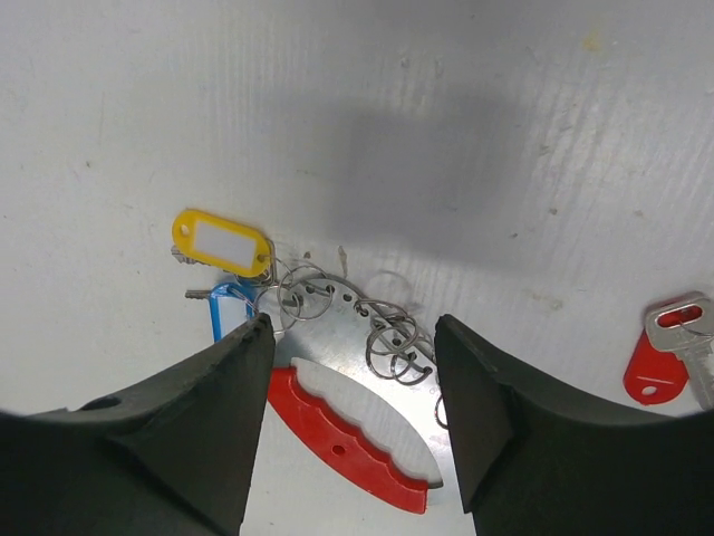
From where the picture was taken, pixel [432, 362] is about 19.9 cm away.
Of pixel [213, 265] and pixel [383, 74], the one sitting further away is pixel [213, 265].
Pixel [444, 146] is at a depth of 16.1 cm.
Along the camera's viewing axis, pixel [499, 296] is 18.0 cm out.
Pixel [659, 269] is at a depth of 16.2 cm.
